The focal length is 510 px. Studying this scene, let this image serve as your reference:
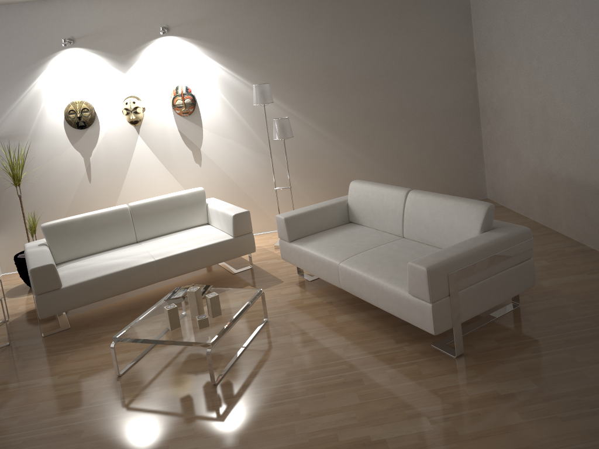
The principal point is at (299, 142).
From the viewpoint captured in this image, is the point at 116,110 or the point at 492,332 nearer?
the point at 492,332

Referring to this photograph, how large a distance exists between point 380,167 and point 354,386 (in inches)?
129

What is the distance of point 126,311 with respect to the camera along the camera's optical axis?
4.14 m

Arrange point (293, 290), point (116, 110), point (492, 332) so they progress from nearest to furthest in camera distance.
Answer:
point (492, 332), point (293, 290), point (116, 110)

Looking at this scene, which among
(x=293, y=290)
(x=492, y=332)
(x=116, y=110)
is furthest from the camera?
(x=116, y=110)

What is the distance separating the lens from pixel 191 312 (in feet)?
10.8

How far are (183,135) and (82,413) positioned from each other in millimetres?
3139

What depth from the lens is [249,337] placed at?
11.3 ft

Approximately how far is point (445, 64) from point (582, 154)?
2.01 metres

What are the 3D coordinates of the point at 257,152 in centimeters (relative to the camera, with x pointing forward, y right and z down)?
(566, -46, 11)

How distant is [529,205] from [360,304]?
2347 mm

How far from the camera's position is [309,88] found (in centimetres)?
564

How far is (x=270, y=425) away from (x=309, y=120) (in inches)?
140

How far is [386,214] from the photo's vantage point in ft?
13.1

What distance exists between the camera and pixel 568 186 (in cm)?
437

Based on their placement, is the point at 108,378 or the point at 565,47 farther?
the point at 565,47

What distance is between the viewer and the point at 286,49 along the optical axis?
18.3 ft

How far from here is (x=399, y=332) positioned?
10.7ft

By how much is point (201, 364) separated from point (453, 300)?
159 cm

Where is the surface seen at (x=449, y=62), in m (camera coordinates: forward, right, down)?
(5.76, 1.69, -0.90)

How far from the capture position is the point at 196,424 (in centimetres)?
263

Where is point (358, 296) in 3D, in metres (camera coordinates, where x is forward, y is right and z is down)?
(3.39, 0.39, 1.02)
